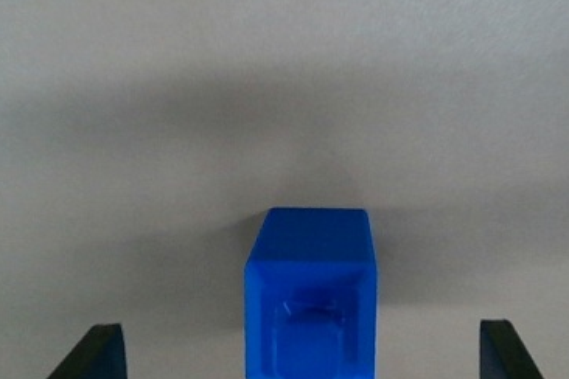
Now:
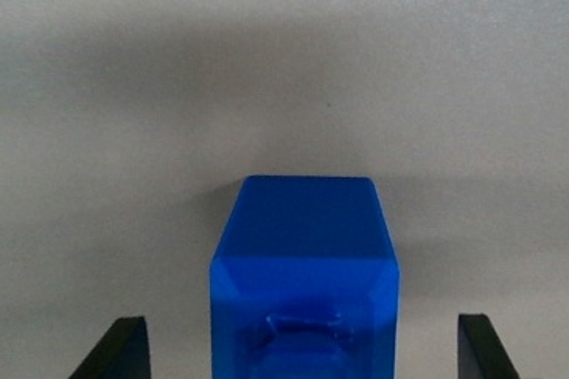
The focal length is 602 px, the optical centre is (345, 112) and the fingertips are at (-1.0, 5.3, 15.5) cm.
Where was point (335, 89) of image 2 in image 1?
[337, 141]
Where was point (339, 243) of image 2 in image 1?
[335, 251]
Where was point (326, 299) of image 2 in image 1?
[326, 290]
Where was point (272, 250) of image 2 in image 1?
[288, 256]
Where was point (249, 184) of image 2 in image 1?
[272, 213]
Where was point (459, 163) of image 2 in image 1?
[433, 198]
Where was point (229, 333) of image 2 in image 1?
[257, 314]
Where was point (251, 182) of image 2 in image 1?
[273, 212]
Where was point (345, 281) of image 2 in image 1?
[340, 278]
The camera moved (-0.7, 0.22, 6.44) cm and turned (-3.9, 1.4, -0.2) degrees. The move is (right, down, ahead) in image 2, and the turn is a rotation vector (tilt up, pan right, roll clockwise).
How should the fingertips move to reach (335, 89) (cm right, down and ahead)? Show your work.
Same point in image 1: (337, 141)
Lens distortion: small
With the camera's turn undone = (337, 141) rotated by (3.9, -1.4, 0.2) degrees = (322, 100)
Parallax in x = 322 − 335 = -13 px
Pixels from centre = 322 − 345 = -23 px
Depth = (focal length × move right − pixels from centre × move ahead) / parallax = (602 × (-0.7) − (-23) × 6.44) / (-13) = (-421.4 − (-148.12)) / (-13) = -273.28 / (-13) = 21.0 cm
Right of the camera = (x − centre x) × depth / focal length = (335 − 345) × 21.0 / 602 = -0.3 cm
Down from the camera = (y − centre y) × depth / focal length = (89 − 112) × 21.0 / 602 = -0.8 cm
From the fingertips = (right, down, depth) − fingertips = (-0.3, -0.8, 21.0) − (-1.0, 5.3, 15.5) = (0.7, -6.1, 5.5) cm
Would closing now pinch that exact spot? no
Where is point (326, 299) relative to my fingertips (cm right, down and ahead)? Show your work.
Same point in image 1: (326, 290)
Lens distortion: small
With the camera's turn undone = (326, 290) rotated by (3.9, -1.4, 0.2) degrees = (311, 246)
Parallax in y = 246 − 299 = -53 px
Pixels from centre = 246 − 112 = 134 px
Depth = (focal length × move down − pixels from centre × move ahead) / parallax = (602 × 0.22 − 134 × 6.44) / (-53) = (132.44 − 862.96) / (-53) = -730.52 / (-53) = 13.8 cm
Right of the camera = (x − centre x) × depth / focal length = (326 − 345) × 13.8 / 602 = -0.4 cm
Down from the camera = (y − centre y) × depth / focal length = (299 − 112) × 13.8 / 602 = 4.3 cm
From the fingertips = (right, down, depth) − fingertips = (-0.4, 4.3, 13.8) − (-1.0, 5.3, 15.5) = (0.6, -1.0, -1.7) cm
Would closing now pinch that exact spot? maybe
